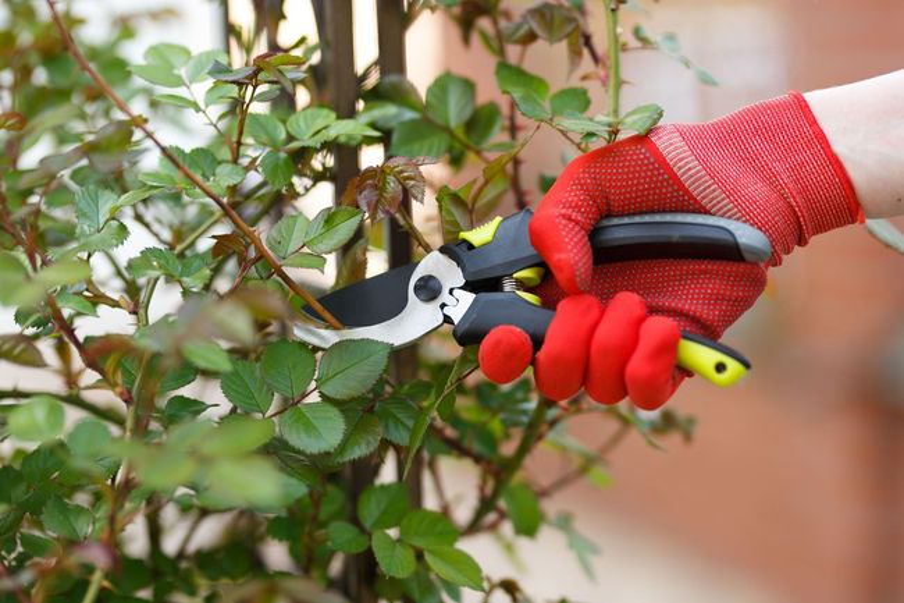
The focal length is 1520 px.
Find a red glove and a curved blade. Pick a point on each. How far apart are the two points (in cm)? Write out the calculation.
Red glove: at (668, 291), depth: about 65.3 cm
Curved blade: at (405, 318), depth: about 65.6 cm
Difference across the image: about 11.3 cm
Depth difference = 65.6 - 65.3 = 0.3 cm
Total distance = sqrt(difference across the image^2 + depth difference^2) = sqrt(11.3^2 + 0.3^2) = 11.3 cm
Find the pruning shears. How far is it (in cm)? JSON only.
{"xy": [516, 268], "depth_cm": 64.9}
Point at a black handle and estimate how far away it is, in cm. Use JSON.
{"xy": [618, 243], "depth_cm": 64.4}
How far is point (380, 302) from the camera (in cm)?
66.2
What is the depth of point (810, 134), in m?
0.661
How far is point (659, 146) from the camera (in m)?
0.644
